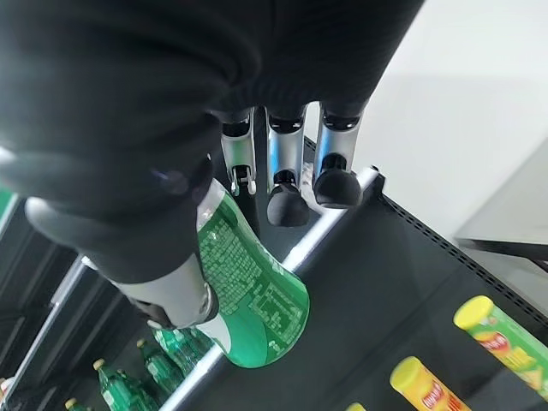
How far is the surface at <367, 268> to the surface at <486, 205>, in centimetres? Approx. 32.4 centimetres
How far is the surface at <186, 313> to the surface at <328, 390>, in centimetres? Approx. 78.1 centimetres
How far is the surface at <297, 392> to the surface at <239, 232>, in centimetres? Approx. 79.7 centimetres
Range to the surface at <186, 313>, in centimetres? Approx. 9.5 centimetres
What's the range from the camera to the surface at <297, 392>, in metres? Approx. 0.752 metres
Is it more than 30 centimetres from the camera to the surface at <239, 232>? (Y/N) N
